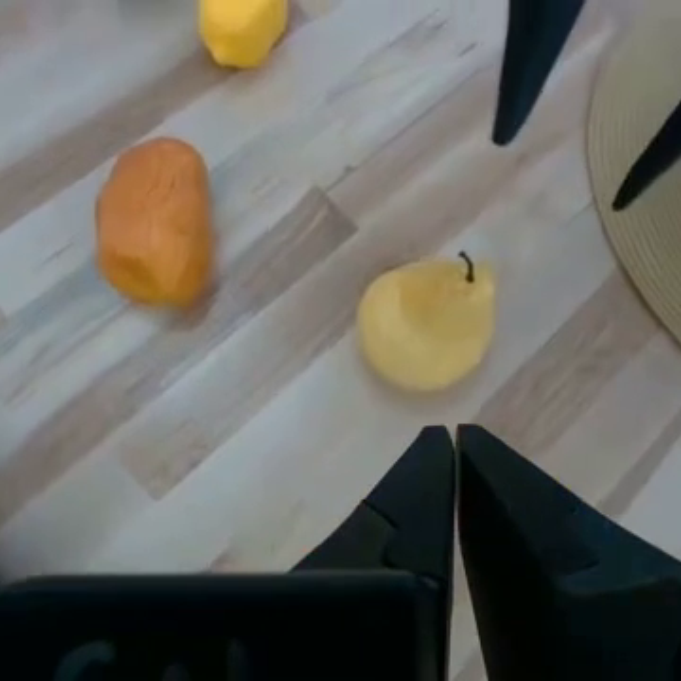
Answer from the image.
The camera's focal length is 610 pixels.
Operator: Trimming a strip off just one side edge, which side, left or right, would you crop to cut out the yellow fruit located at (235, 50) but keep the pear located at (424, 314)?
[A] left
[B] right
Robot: [A]
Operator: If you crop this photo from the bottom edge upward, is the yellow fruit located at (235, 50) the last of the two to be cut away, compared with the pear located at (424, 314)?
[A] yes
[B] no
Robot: [A]
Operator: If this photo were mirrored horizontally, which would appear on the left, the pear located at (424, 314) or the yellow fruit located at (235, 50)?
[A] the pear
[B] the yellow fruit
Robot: [A]
